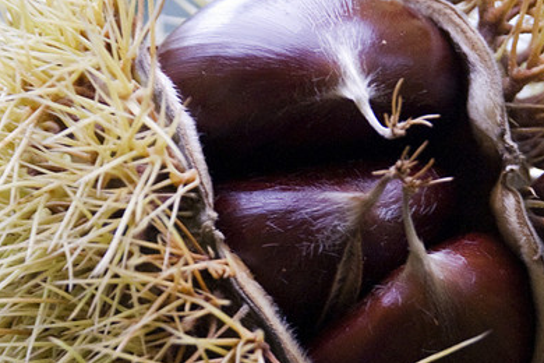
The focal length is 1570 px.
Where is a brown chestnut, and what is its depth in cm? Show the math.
Pixel: (308, 73)
Opposite edges: (166, 73), (462, 70)
Apparent span = √((462 − 166)² + (73 − 70)²) = 296 px
Physical span ≈ 2.7 cm
Depth = focal length × physical span ÷ apparent span = 1570 × 2.7 ÷ 296 = 14.3 cm
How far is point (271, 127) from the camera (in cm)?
14.2
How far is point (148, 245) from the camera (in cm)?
13.2
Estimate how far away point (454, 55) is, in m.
0.151
